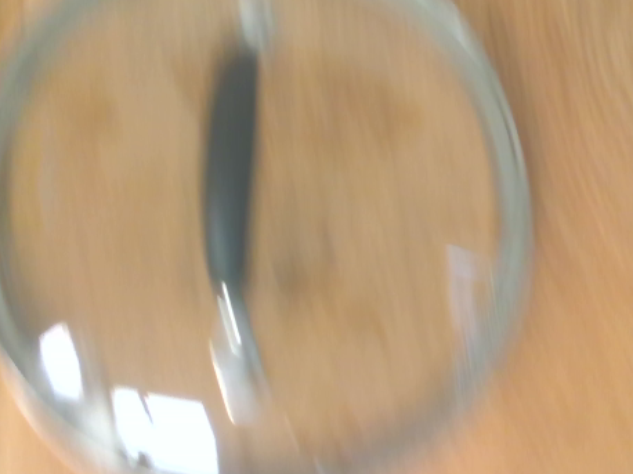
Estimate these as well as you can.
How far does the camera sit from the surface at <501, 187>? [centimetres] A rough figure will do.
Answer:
About 27cm.
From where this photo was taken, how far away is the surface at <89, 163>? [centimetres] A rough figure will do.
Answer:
About 27cm.
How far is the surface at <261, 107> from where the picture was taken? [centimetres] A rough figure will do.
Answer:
About 28cm.
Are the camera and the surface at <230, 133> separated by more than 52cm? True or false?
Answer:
False.
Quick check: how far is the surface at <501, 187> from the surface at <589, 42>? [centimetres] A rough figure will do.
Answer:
About 6cm.
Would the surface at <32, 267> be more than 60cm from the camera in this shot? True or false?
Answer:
False.
